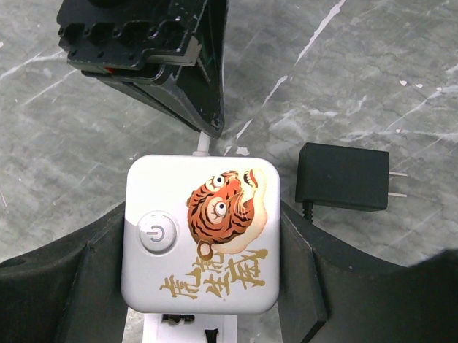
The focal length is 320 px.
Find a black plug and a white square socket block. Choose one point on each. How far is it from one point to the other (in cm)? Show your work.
Black plug: at (342, 182), depth ~ 18.1 cm
White square socket block: at (199, 262), depth ~ 10.9 cm
Gap in the image plane ~ 8.1 cm
Depth gap = 18.1 - 10.9 = 7.2 cm
Total distance = sqrt(gap in the image plane**2 + depth gap**2) = sqrt(8.1**2 + 7.2**2) = 10.8 cm
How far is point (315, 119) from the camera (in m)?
0.216
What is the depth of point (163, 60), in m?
0.122
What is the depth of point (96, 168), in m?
0.218
